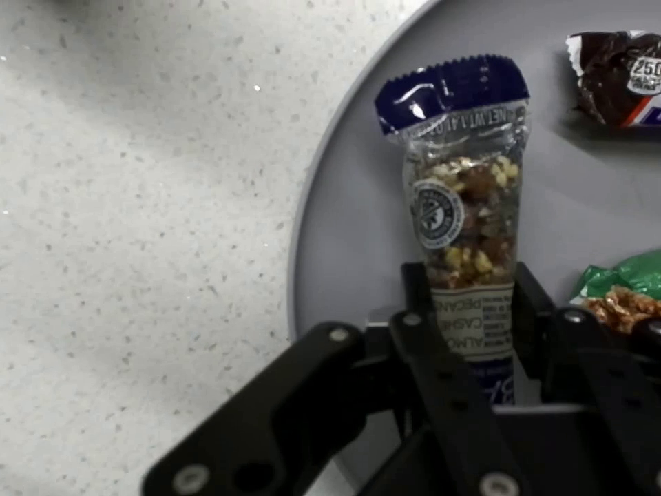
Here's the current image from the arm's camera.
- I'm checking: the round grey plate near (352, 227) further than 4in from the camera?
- yep
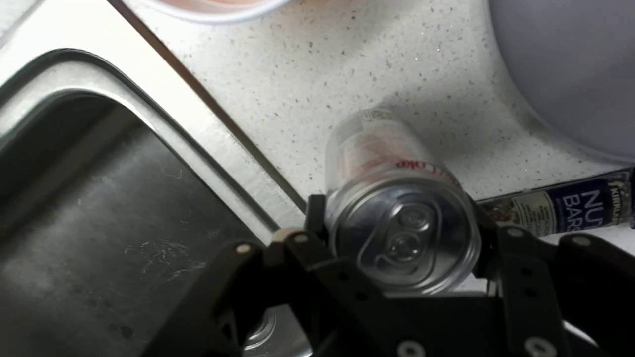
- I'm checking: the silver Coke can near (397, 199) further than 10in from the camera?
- nope
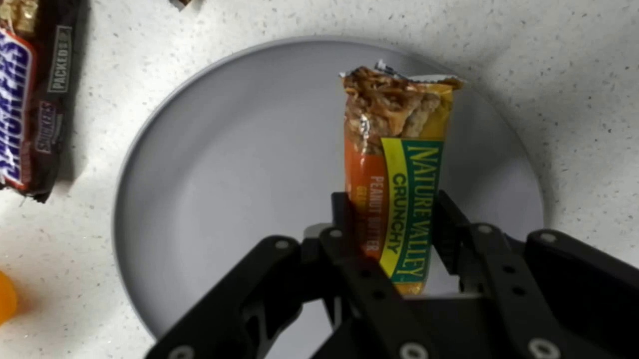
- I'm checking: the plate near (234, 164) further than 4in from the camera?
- yep
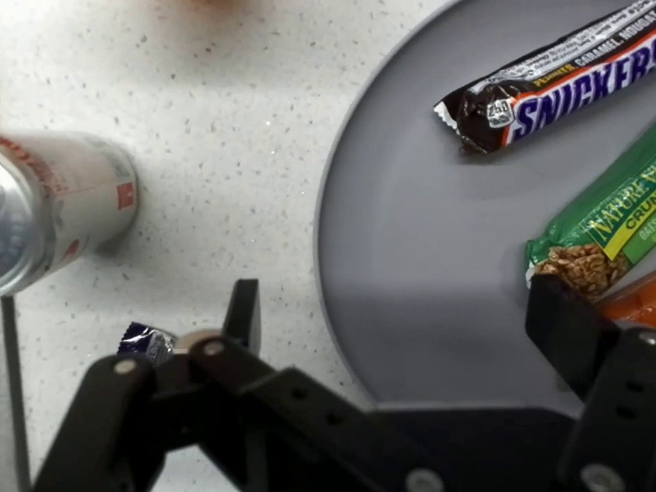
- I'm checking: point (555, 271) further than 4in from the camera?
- yep
